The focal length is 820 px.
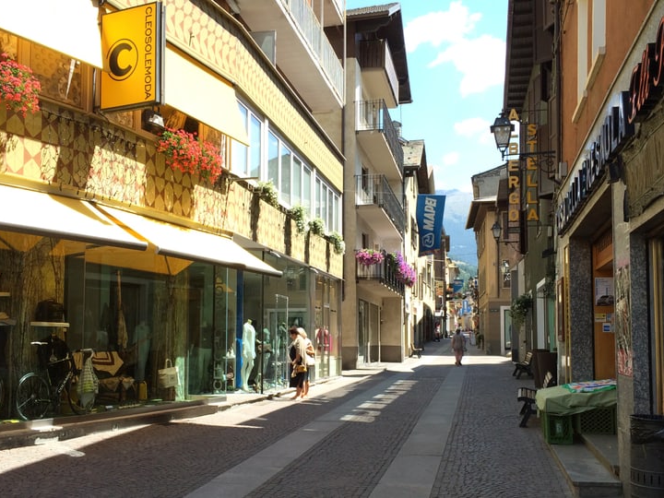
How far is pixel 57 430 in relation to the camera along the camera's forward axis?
1035cm

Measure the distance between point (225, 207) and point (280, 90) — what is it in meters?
4.60

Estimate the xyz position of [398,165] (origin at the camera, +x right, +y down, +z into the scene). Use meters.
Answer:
(3.18, -3.96, 38.68)

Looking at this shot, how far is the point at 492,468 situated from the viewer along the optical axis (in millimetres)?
8936

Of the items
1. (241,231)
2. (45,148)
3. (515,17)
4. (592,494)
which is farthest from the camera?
(515,17)

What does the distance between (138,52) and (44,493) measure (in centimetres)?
597

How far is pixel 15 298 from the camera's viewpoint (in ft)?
34.8

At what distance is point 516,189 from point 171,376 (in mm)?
15302

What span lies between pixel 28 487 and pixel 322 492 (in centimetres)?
265

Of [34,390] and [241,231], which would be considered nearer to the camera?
[34,390]

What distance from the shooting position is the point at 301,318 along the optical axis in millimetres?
21639

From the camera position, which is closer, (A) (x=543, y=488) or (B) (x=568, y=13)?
(A) (x=543, y=488)

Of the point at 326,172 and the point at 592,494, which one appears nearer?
the point at 592,494

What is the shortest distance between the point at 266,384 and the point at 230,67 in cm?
722

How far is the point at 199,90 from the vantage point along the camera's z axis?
1301 centimetres

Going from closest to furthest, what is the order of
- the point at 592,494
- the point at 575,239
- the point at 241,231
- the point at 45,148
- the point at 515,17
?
the point at 592,494 → the point at 45,148 → the point at 575,239 → the point at 241,231 → the point at 515,17

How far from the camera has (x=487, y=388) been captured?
20.4 meters

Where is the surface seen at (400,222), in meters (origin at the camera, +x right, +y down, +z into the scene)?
(3.35, -1.28, 39.77)

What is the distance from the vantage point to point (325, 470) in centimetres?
874

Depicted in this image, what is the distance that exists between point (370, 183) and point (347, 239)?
3.66m

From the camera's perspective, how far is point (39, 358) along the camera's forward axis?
35.9 ft

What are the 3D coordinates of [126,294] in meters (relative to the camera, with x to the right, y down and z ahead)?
(-3.25, 0.72, 12.99)

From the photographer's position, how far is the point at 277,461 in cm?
925
